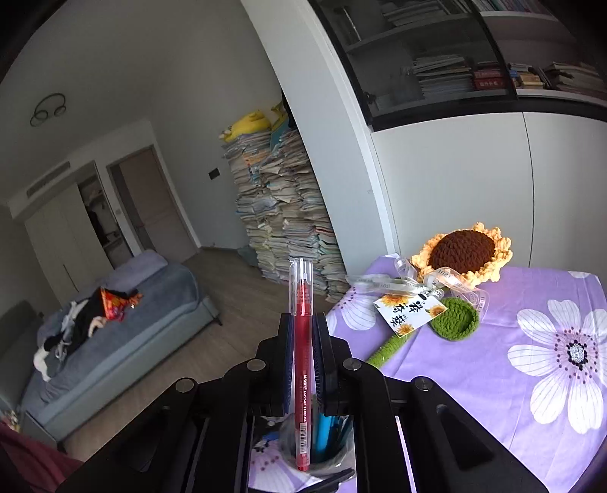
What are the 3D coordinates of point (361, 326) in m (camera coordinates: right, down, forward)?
(0.106, 0.119, 0.395)

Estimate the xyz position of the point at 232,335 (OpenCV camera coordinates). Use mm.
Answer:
(-428, 470, 1354)

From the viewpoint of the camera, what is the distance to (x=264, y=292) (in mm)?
1689

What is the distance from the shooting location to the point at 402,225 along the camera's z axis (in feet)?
2.61

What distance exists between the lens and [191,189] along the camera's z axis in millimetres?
2821

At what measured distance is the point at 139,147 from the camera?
2.79 m

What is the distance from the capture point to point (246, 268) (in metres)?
2.23

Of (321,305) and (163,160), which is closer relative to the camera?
(321,305)

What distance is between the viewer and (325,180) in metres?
0.85

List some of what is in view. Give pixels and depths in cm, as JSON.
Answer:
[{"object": "crochet sunflower", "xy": [465, 252], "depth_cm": 33.7}, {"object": "red gel pen", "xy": [302, 364], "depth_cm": 12.0}]

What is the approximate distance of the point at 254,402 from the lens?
6.7 centimetres

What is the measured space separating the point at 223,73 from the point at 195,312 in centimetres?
182.8

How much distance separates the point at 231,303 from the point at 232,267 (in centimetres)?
74.8

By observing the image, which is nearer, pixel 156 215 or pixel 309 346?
pixel 309 346

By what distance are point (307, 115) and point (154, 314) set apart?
1312 mm

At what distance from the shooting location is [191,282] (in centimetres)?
133.1

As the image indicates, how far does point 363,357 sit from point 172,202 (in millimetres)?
3929

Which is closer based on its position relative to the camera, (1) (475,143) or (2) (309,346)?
(2) (309,346)
